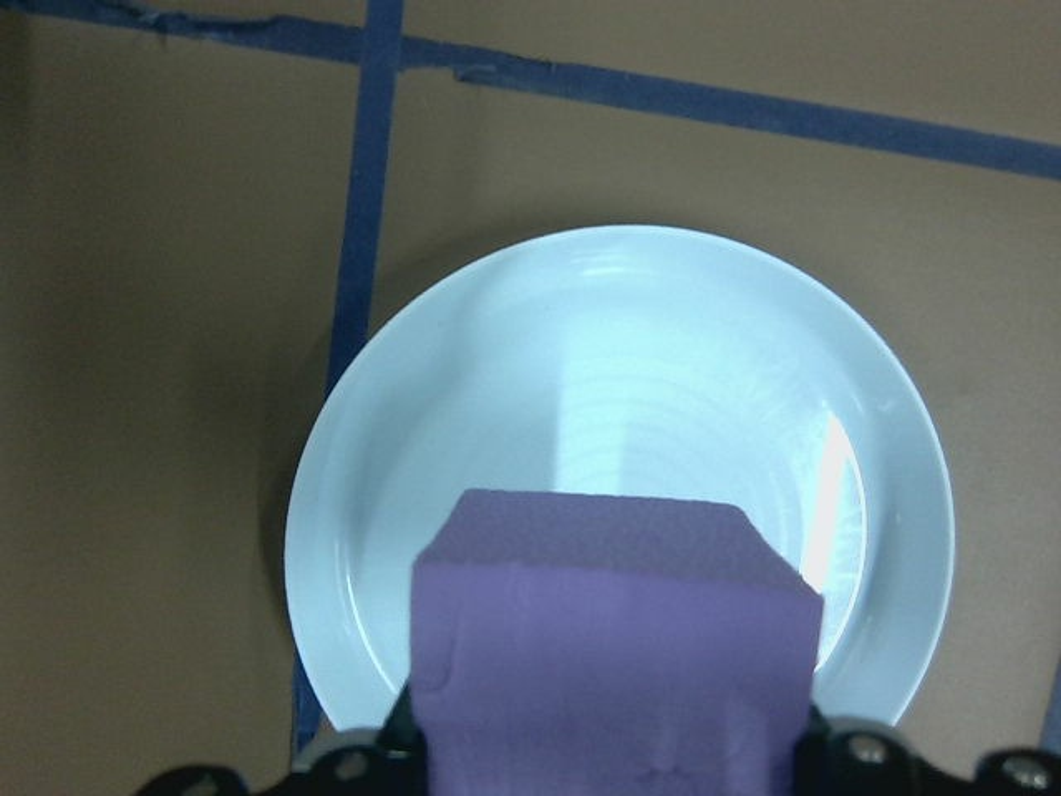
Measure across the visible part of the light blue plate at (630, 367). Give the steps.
Actual span ~ 18.9 cm
Edge pixels: (295, 479), (949, 473)
Span in the image = sqrt((949 - 295)**2 + (479 - 473)**2) = 654 px
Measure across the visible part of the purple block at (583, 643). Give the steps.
Actual span ~ 6.2 cm
Edge pixels: (411, 643), (816, 643)
Span in the image = 816 - 411 = 405 px
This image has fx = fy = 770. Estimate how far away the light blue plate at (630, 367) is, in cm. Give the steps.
Distance from the camera = focal length * actual span / span in the image = 770 * 18.9 / 654 = 22.3 cm
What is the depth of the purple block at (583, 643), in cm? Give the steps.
Distance from the camera = focal length * actual span / span in the image = 770 * 6.2 / 405 = 11.8 cm
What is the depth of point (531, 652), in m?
0.12
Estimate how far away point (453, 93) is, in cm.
21.4
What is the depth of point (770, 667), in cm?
11.6
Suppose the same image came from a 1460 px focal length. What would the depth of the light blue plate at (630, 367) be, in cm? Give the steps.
Distance from the camera = focal length * actual span / span in the image = 1460 * 18.9 / 654 = 42.2 cm
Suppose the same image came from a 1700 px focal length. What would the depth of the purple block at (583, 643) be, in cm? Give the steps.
Distance from the camera = focal length * actual span / span in the image = 1700 * 6.2 / 405 = 26.0 cm
